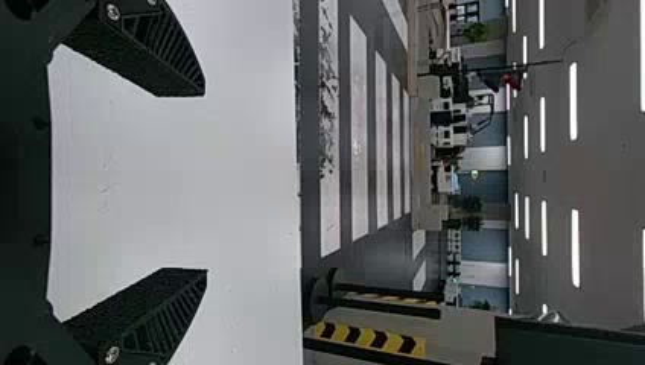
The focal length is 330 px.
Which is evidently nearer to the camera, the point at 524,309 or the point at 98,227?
the point at 98,227

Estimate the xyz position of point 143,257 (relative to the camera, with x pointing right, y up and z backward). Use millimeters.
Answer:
(-198, -83, -354)

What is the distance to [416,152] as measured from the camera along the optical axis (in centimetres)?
690.3

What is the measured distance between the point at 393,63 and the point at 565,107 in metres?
3.442

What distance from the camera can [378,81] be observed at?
4.186 metres

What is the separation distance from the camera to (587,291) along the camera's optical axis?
4789mm

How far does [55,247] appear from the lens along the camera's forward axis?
0.915ft

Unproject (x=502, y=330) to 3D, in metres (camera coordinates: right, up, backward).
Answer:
(0.737, -0.632, -1.381)

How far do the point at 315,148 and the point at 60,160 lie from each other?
7.332 feet

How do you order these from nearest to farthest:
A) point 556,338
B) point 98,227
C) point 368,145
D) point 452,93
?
point 98,227 → point 556,338 → point 368,145 → point 452,93

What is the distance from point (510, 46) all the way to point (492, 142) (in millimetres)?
3587

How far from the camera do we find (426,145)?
23.581ft

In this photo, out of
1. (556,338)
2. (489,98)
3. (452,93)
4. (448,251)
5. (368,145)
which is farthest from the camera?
(448,251)

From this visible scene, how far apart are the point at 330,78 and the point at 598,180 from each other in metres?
4.086

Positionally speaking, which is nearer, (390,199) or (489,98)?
(390,199)

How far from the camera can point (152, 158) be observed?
1.204 feet

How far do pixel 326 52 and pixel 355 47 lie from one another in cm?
81.9

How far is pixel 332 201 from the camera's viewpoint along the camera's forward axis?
2784 mm

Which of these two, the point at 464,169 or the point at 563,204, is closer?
the point at 563,204

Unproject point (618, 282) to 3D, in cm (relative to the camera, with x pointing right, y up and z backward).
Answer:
(340.4, -118.6, -384.1)

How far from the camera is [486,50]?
13287mm

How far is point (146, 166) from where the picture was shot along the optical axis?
14.18 inches

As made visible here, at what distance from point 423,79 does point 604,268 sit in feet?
13.598
